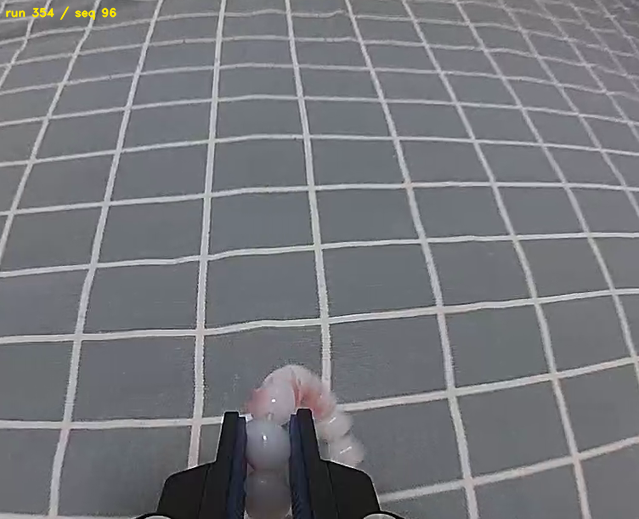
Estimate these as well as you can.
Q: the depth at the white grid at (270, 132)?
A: 27.7 cm.
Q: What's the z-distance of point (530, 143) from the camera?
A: 30.1 cm.
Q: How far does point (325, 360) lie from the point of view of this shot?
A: 19.9 cm.
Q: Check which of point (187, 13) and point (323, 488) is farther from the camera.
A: Point (187, 13).
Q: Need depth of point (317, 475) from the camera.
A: 8.7 cm.
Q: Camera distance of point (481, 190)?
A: 26.8 cm.
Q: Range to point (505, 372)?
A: 20.4 cm.
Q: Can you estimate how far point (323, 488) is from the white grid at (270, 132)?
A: 22.4 cm.
